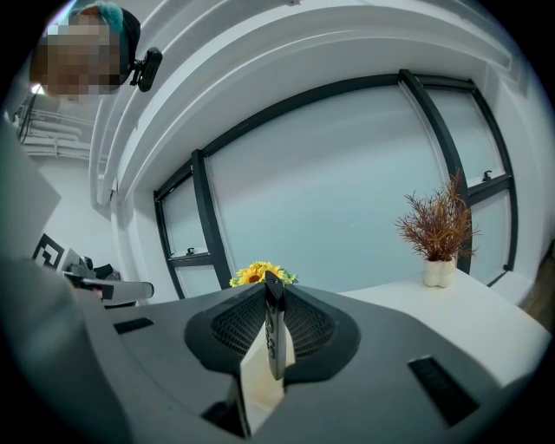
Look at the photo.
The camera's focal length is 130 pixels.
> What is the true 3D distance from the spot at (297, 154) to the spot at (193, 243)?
114.7 centimeters
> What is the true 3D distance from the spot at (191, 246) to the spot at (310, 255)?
109.8 centimeters
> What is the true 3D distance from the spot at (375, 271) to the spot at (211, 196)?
124.0 centimeters
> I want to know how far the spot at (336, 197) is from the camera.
67.2 centimeters
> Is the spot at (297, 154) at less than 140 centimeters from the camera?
yes
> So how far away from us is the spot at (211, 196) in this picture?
95.9 centimeters
